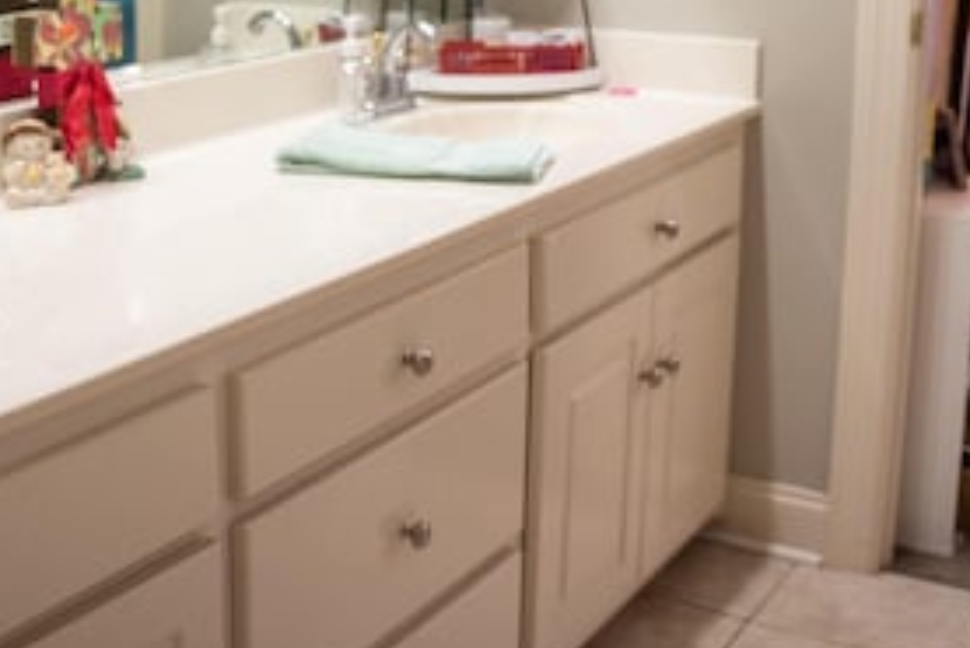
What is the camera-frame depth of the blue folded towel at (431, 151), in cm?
207.4
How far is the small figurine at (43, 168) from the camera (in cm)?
189.2
